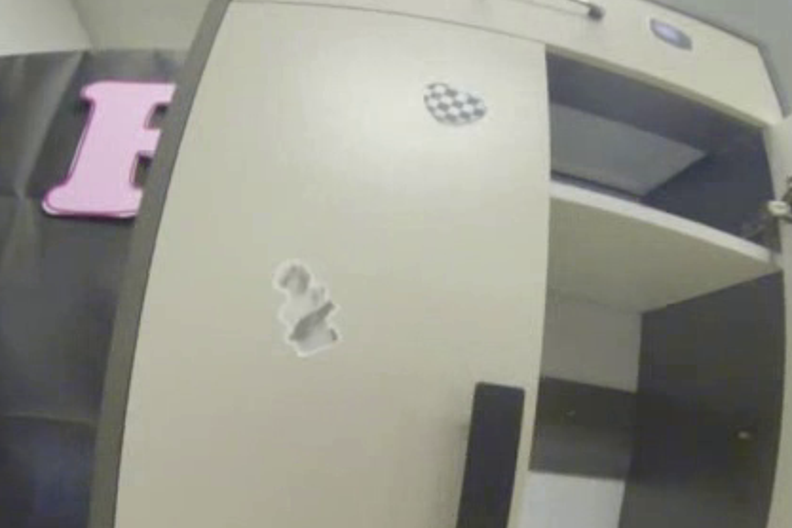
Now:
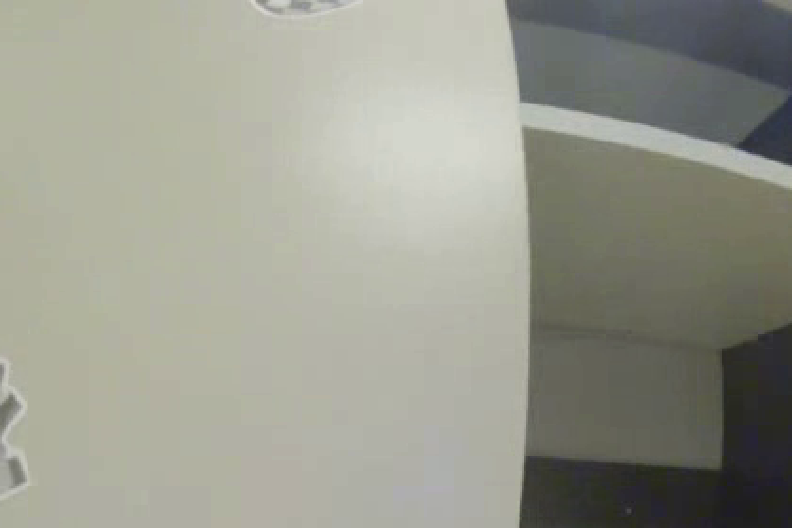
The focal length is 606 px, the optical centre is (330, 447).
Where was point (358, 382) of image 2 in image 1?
[482, 311]
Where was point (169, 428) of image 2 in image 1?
[408, 323]
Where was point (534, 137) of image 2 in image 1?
[554, 207]
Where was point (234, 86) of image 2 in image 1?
[425, 168]
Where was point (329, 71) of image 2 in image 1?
[468, 167]
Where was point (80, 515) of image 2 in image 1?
[366, 357]
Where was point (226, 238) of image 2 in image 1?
[429, 246]
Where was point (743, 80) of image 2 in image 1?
[675, 145]
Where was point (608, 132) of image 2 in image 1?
[586, 201]
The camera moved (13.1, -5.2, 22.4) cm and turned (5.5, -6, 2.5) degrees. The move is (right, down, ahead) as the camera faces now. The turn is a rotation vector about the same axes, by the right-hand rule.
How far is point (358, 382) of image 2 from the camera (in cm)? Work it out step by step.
In image 1: (482, 311)
Lens distortion: too large to triangulate
Estimated depth: about 15.7 cm
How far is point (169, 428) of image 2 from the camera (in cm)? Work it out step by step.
In image 1: (408, 323)
Lens distortion: too large to triangulate
Estimated depth: about 15.8 cm
